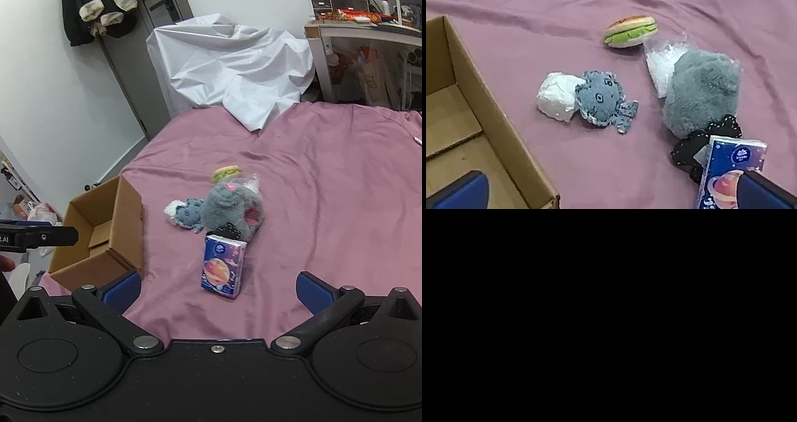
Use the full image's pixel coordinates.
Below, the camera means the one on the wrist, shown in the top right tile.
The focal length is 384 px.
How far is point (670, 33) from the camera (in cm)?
47.7
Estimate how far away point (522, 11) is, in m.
0.45
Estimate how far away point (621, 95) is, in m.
0.40
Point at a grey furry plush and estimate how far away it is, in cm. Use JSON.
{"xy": [700, 93], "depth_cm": 32.5}
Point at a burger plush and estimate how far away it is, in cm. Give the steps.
Pixel: (629, 31)
Endpoints: (604, 36), (658, 28)
Span in pixels = √((658 − 604)² + (36 − 28)²) = 55 px
Actual span ≈ 6.3 cm
Distance from the camera = focal length × actual span / span in pixels = 384 × 6.3 / 55 = 44.0 cm
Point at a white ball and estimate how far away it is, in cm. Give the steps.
Pixel: (558, 95)
Endpoints: (552, 118), (565, 73)
Span in pixels = √((565 − 552)² + (118 − 73)²) = 47 px
Actual span ≈ 4.6 cm
Distance from the camera = focal length × actual span / span in pixels = 384 × 4.6 / 47 = 37.6 cm
